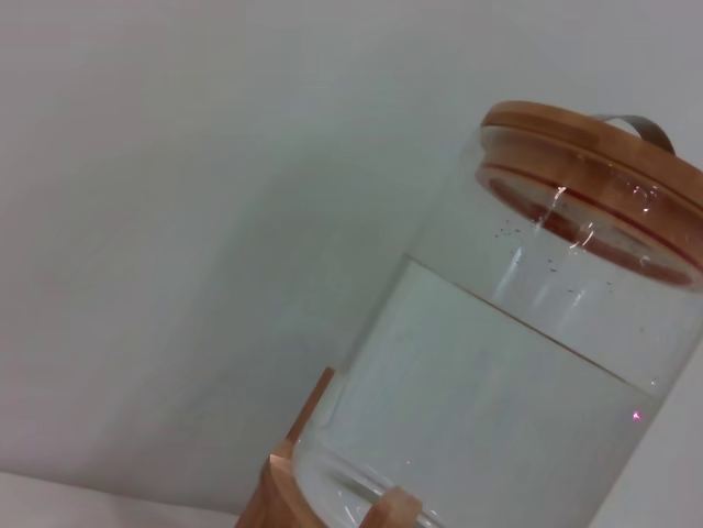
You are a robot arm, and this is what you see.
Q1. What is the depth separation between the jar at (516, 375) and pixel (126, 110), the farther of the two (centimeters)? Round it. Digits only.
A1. 8

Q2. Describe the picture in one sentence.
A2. A clear glass container with an orange-brown lid appears tilted against a plain pale wall, with orange-brown pieces around its base.

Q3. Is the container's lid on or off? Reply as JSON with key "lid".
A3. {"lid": "on"}

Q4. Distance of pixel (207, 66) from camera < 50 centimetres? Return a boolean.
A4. true

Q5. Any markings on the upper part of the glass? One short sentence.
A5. There are small dark specks scattered on the glass.

